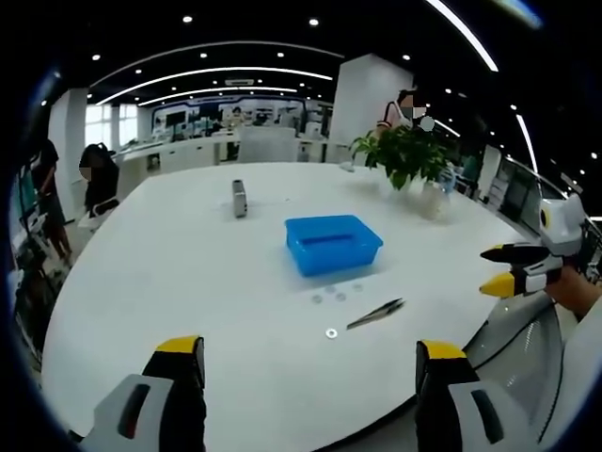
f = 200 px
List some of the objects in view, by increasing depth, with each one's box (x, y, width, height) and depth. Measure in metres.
metal tweezers: [346, 299, 59, 31]; 0.305 m
blue plastic box: [285, 215, 98, 62]; 0.426 m
green potted plant: [352, 125, 94, 65]; 0.582 m

